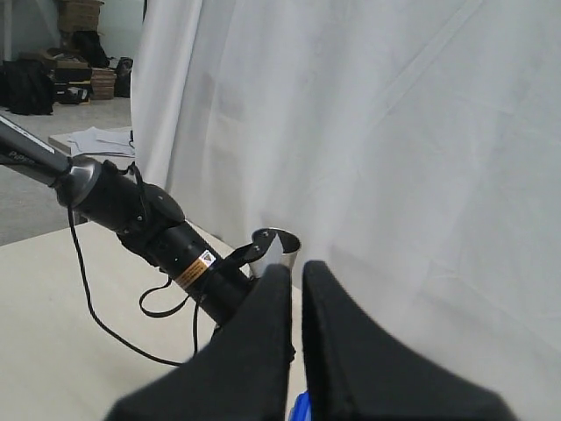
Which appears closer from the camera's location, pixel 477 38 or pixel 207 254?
pixel 207 254

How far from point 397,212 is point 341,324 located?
0.689 metres

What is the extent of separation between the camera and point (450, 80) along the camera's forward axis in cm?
65.1

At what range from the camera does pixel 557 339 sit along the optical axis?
2.066ft

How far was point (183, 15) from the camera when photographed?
0.887 metres

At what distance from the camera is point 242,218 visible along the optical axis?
965mm

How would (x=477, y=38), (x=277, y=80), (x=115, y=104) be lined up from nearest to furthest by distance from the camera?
1. (x=477, y=38)
2. (x=277, y=80)
3. (x=115, y=104)

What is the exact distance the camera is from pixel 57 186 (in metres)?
0.462

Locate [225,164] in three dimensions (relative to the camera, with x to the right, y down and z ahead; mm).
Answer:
(-118, -63, 952)

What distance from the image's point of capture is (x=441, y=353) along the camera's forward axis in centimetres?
74.9

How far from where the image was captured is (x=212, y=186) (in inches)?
39.16

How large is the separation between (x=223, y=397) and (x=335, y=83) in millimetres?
743

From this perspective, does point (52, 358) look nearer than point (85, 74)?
Yes

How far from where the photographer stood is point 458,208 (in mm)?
681

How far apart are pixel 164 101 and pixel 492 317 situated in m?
0.769

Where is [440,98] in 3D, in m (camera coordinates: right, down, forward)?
(0.247, -0.144, 0.665)

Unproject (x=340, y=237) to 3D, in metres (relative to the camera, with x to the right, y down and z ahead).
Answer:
(0.117, 0.085, 0.822)

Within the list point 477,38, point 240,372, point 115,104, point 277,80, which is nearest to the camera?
point 240,372

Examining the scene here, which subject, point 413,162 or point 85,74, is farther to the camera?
point 85,74

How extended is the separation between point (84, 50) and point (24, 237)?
3444 millimetres

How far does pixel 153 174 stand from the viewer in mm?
1059

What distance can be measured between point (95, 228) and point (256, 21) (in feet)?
1.848

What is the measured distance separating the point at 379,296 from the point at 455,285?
0.143m
